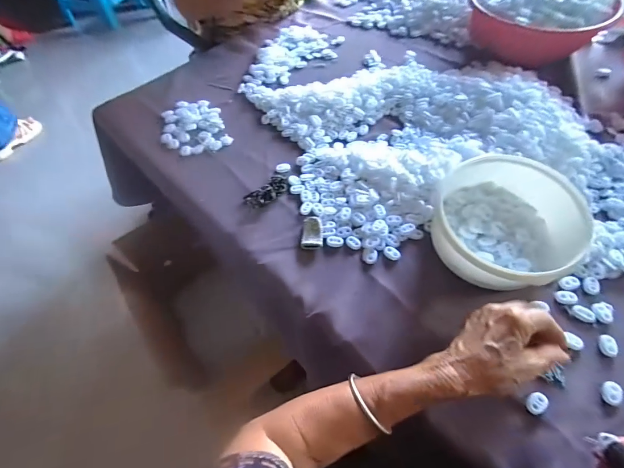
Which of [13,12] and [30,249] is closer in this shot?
[30,249]

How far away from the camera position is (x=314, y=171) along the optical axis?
510mm

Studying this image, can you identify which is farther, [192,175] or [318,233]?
[192,175]

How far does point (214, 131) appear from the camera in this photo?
0.579m

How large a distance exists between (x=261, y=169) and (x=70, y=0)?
2.039 meters

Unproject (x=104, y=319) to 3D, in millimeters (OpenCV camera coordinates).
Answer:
(-891, 367, 1378)

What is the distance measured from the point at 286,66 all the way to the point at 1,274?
1290 millimetres

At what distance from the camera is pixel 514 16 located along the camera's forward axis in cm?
54.1

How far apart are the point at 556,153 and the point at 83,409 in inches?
67.30

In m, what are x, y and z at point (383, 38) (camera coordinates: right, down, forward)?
(0.159, -0.436, 0.715)

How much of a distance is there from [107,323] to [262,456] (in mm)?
1422

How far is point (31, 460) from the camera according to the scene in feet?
3.730

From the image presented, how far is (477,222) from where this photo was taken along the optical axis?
1.327 feet

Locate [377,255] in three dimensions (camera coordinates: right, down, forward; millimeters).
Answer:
(86, 29, 424)

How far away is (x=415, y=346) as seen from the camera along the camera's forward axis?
0.352m

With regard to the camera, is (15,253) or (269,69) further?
(15,253)

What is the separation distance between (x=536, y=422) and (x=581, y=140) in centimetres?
39.7

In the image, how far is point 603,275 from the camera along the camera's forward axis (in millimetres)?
383

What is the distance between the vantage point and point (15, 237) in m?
1.179

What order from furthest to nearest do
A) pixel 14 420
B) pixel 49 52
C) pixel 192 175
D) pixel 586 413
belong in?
pixel 49 52, pixel 14 420, pixel 192 175, pixel 586 413

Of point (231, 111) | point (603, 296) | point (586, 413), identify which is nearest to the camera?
point (586, 413)

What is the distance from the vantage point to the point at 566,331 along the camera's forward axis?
359 millimetres

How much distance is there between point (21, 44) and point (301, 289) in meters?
2.154
